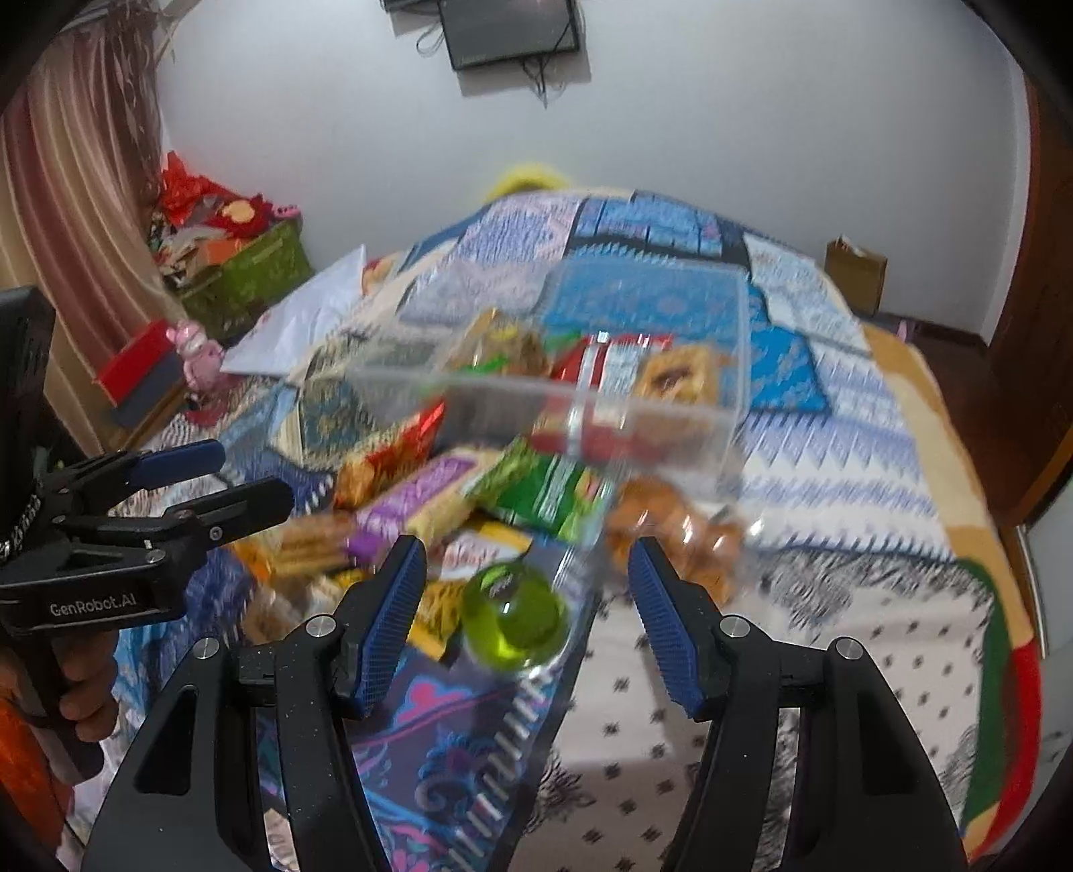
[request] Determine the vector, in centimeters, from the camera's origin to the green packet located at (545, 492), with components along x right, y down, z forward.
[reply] (1.1, 2.4, 21.5)
